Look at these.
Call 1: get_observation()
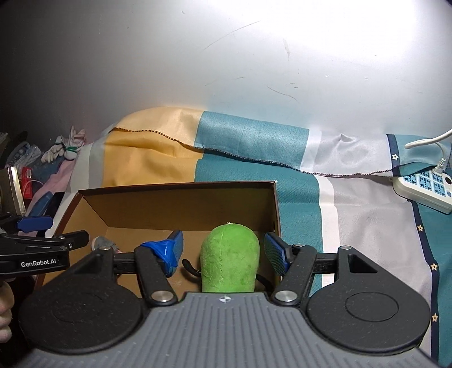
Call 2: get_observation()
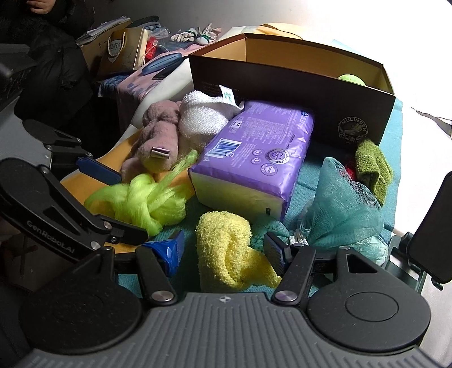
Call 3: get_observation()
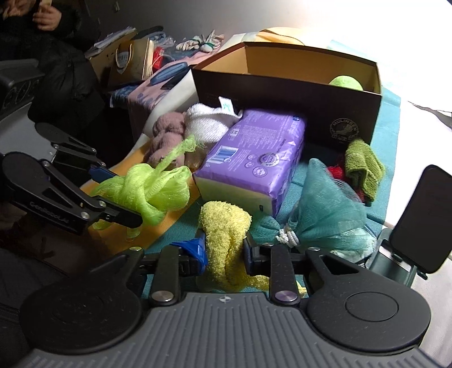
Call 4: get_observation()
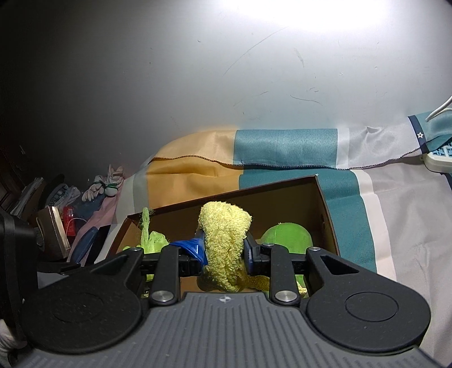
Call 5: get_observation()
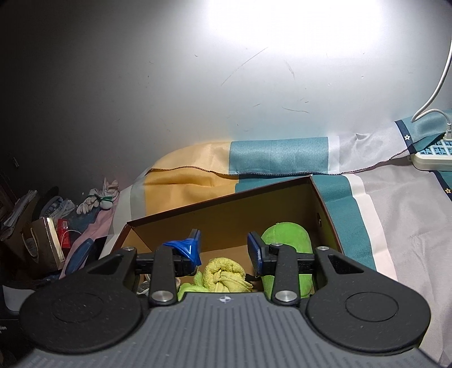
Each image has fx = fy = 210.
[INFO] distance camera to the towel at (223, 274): 27.6 centimeters
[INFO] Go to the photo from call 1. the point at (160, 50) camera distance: 37.9 centimeters
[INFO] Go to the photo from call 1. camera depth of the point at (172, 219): 32.9 centimeters
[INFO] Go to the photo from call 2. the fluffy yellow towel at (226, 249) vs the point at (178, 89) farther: The point at (178, 89)
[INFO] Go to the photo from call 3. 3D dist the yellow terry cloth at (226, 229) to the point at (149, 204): 9.9 centimeters
